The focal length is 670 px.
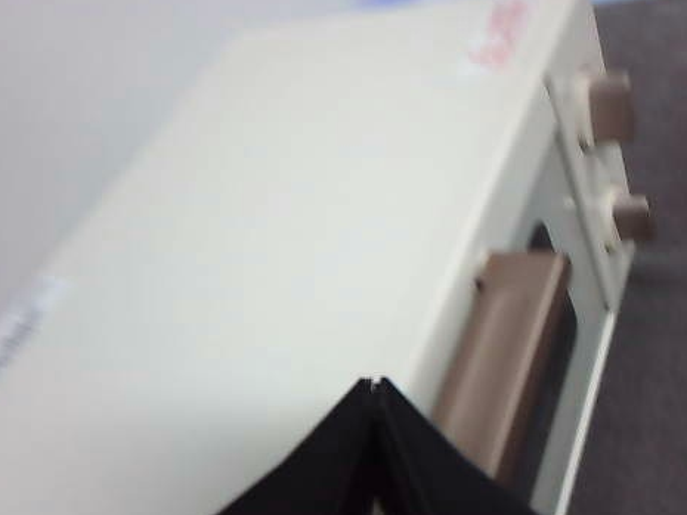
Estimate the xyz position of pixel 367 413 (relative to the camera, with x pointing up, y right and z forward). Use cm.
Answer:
(-2.6, 0.4, 11.2)

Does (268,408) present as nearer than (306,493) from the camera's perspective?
No

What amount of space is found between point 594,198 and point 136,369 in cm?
21.7

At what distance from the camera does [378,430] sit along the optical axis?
0.354 ft

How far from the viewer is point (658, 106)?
49.5 centimetres

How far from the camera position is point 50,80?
560 millimetres

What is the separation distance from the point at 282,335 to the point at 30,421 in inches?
4.15

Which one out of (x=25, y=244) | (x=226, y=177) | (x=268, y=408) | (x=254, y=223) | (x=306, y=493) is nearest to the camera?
(x=306, y=493)

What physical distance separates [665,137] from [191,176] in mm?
341

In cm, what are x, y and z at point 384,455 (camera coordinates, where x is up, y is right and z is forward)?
(-3.1, 0.6, 10.4)

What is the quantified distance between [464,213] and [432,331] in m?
0.05

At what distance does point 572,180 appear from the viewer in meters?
0.29

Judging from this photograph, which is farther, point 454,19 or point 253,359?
point 454,19

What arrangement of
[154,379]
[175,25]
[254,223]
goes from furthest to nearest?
[175,25]
[254,223]
[154,379]

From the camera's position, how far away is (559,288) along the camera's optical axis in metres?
0.21

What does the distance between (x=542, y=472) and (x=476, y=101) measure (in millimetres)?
164

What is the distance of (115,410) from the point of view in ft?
0.78

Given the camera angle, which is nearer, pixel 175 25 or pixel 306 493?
pixel 306 493

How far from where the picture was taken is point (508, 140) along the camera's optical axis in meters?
0.24

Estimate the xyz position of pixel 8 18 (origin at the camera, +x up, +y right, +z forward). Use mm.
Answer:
(183, -256, 529)

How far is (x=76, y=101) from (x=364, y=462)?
1.811 feet

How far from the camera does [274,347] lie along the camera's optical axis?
0.728ft

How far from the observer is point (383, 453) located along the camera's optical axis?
106 mm
